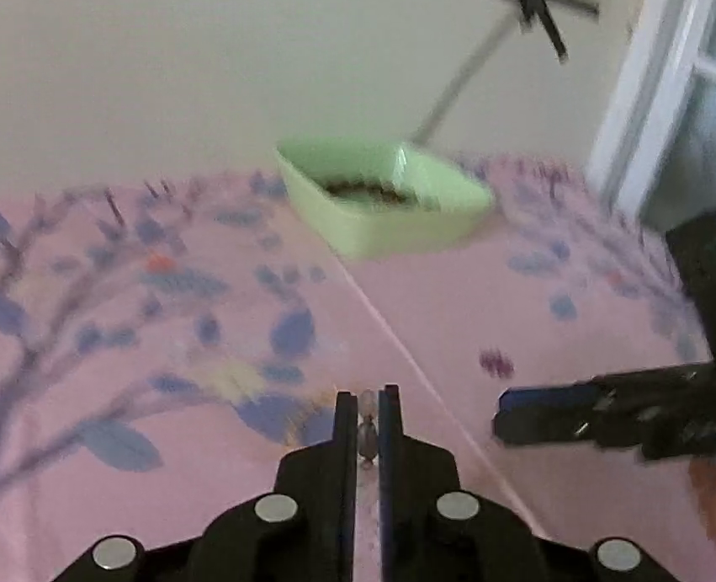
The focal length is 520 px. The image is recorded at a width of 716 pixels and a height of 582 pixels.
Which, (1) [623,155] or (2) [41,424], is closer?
(2) [41,424]

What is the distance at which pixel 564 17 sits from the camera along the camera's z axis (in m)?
0.58

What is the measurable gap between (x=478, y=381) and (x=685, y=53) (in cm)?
63.7

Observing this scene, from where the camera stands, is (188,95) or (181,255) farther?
(188,95)

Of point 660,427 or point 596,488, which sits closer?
point 660,427

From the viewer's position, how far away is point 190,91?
1.422ft

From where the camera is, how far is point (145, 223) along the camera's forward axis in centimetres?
42.7

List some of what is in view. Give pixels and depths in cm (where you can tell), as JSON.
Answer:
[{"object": "pink bedsheet", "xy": [70, 380], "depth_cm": 26.8}, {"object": "clear beaded bracelet", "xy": [366, 430]}, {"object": "light green plastic tray", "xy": [389, 203]}]

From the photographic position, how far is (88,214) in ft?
1.38

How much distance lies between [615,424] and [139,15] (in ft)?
1.46

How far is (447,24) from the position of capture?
514 millimetres

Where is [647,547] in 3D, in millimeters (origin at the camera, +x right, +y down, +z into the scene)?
(166, 149, 238)

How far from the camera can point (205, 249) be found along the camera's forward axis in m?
0.41

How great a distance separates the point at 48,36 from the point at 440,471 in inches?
17.24

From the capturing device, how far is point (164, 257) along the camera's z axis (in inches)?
15.39

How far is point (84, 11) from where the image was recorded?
33.8 cm

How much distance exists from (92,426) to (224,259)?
0.19 m

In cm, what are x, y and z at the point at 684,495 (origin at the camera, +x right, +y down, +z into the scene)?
(21.4, 13.6, 27.2)
